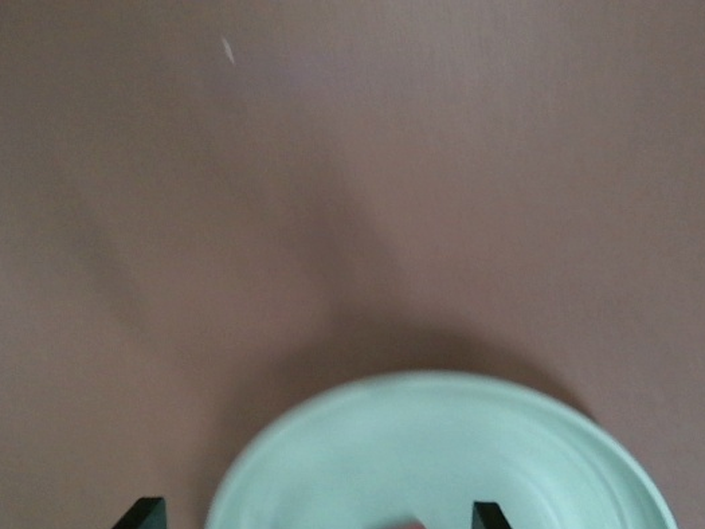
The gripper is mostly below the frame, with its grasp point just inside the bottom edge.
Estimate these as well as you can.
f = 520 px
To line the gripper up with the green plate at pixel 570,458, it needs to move 9.9 cm right.
